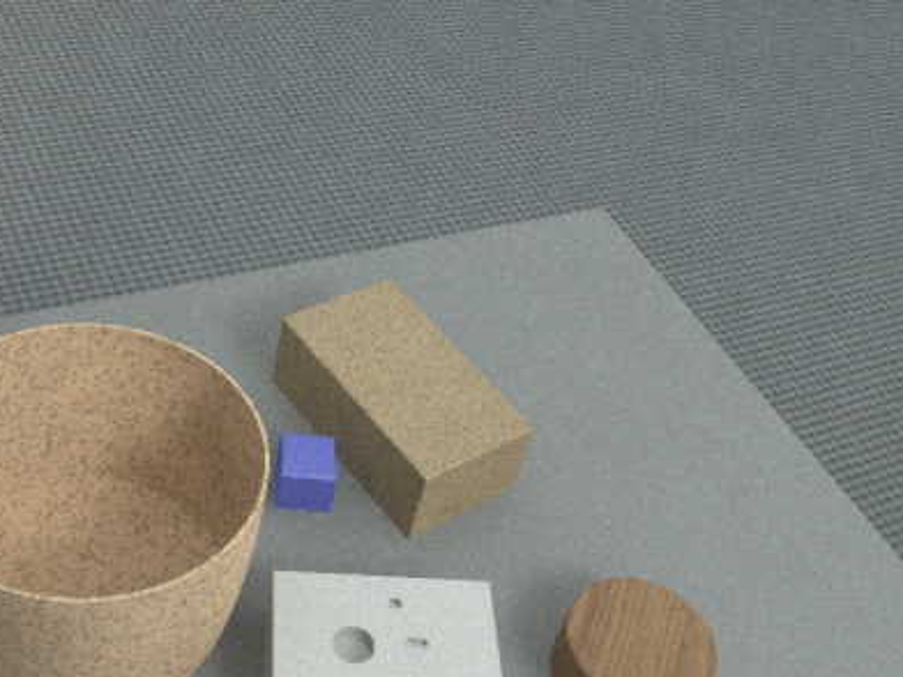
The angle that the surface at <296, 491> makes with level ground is 90 degrees.
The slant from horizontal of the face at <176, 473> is 82 degrees.
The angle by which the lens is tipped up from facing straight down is 48 degrees.
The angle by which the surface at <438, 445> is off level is 0 degrees.
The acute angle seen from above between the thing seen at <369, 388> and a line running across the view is 51 degrees.
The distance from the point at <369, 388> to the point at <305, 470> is 5 cm.
